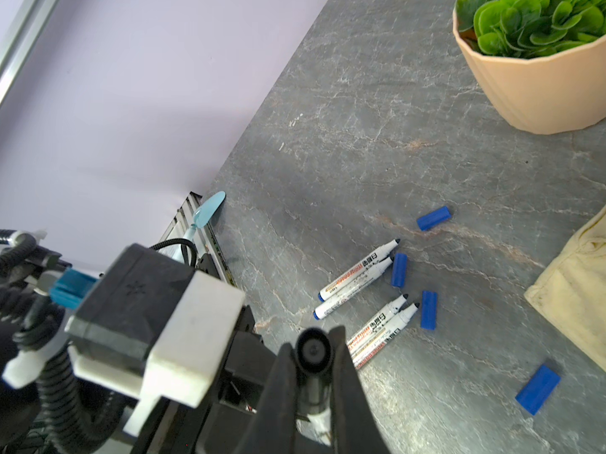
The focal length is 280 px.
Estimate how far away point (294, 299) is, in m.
0.41
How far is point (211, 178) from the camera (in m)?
0.73
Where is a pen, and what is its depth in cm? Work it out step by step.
Location: (369, 276)
Endpoints: (314, 316), (392, 259)
Apparent size = sqrt((392 - 314)^2 + (316 - 259)^2) = 97 px
True size ≈ 11.9 cm
Distance = focal length * true size / apparent size = 280 * 11.9 / 97 = 34.4 cm
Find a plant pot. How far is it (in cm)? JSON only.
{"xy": [554, 94], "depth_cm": 21.2}
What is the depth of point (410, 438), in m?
0.26
